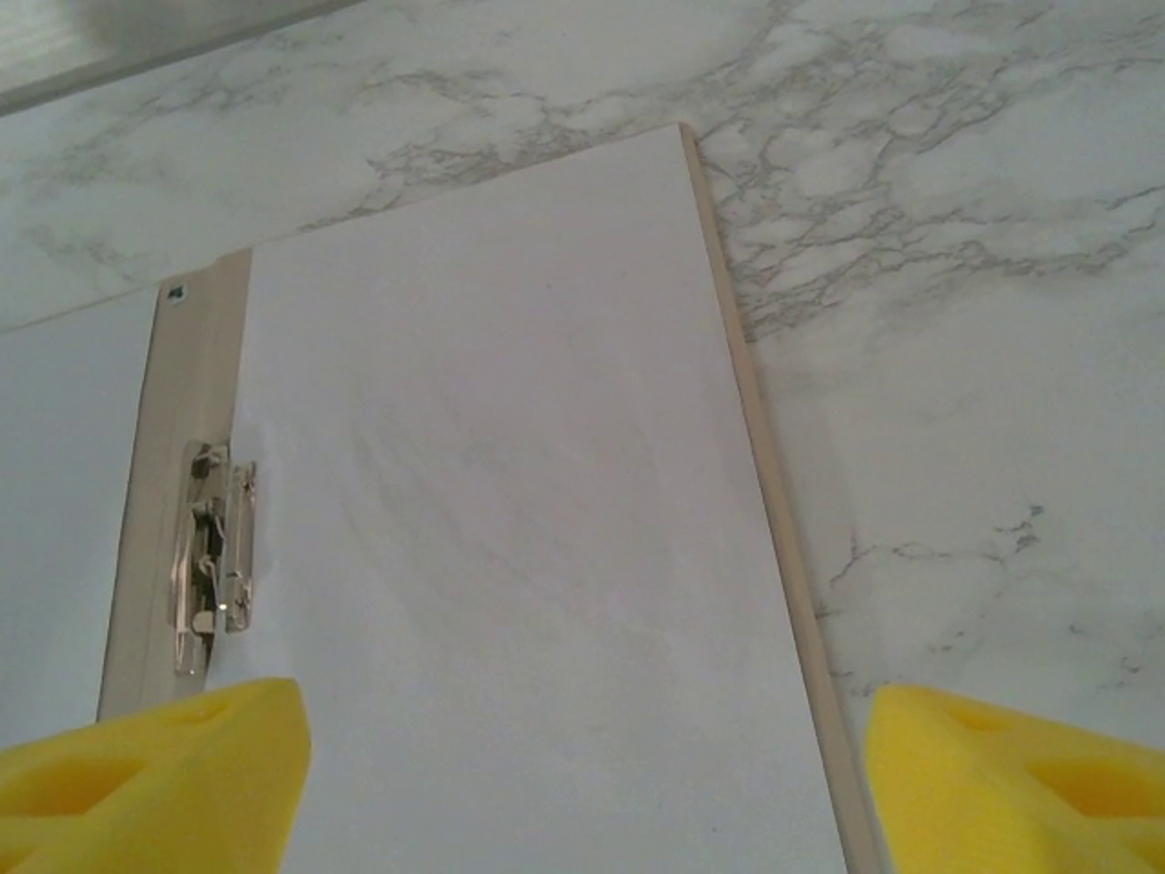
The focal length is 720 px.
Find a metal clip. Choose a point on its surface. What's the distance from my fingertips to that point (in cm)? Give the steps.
Where the fingertips would meet: at (586, 719), depth ≈ 9.3 cm
Metal clip: at (215, 514), depth ≈ 29.7 cm
Forward = object depth − fingertip depth = 29.7 − 9.3 = 20.4 cm
Right of the fingertips ≈ -15.3 cm
Down from the fingertips ≈ -0.6 cm
Distance = √(forward² + right² + down²) = √(20.4² + (-15.3)² + (-0.6)²) = 25.5 cm
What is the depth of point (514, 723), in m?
0.23
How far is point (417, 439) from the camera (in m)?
0.28
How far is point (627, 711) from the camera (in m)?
0.23
